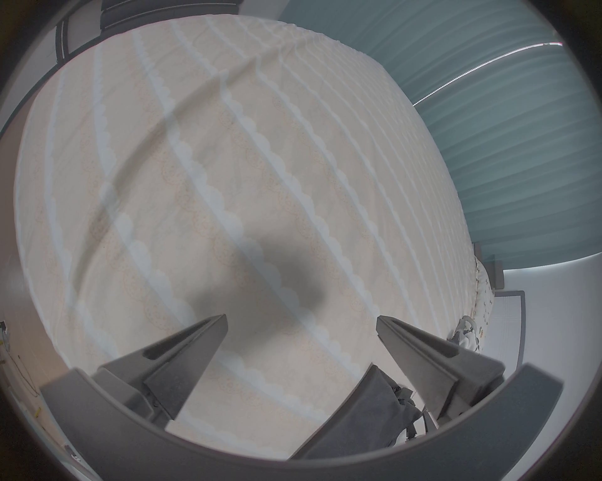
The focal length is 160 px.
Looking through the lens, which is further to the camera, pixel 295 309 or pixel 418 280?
pixel 418 280

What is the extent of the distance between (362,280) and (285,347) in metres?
0.124

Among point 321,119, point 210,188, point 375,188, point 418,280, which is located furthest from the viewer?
point 418,280

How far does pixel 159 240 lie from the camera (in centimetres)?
10.5

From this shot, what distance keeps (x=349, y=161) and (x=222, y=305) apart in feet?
0.795

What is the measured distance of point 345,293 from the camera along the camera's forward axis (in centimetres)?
18.5

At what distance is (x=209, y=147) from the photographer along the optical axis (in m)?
0.133

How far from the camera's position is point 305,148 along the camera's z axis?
0.187m

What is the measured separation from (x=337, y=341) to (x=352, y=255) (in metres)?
0.106

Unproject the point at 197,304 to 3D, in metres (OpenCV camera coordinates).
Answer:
(-0.082, 0.051, 0.112)

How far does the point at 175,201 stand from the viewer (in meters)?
0.114

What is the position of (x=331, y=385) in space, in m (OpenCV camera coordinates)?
(0.039, 0.178, 0.157)

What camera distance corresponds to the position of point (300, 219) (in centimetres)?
16.9

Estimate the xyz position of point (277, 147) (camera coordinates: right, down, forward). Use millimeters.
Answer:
(-25, -106, 168)

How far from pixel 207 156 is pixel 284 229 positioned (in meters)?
0.104

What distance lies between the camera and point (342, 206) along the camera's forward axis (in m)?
0.201

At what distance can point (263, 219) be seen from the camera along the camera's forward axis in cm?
15.0

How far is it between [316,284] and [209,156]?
0.166 metres

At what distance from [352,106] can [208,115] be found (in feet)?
0.939

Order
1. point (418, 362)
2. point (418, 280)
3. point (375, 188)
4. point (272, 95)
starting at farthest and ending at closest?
point (418, 280) → point (375, 188) → point (272, 95) → point (418, 362)

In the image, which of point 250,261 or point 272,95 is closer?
point 250,261

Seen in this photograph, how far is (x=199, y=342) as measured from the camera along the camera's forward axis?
2.41 inches

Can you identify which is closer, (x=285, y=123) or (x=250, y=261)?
(x=250, y=261)
